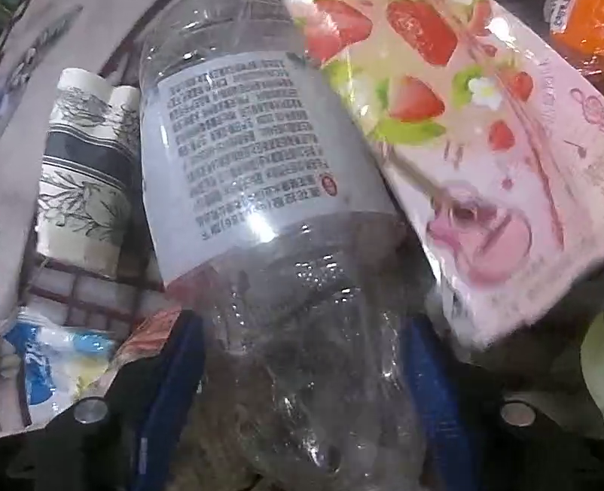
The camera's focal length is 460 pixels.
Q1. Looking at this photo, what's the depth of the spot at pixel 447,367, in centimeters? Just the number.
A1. 9.2

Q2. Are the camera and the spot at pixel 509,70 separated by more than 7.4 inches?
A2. no

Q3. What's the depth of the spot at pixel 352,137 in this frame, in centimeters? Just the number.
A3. 11.0

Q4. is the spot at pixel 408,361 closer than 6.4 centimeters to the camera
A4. no

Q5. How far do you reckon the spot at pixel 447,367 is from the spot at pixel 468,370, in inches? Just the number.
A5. 0.2

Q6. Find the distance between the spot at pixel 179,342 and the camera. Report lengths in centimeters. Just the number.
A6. 10.0

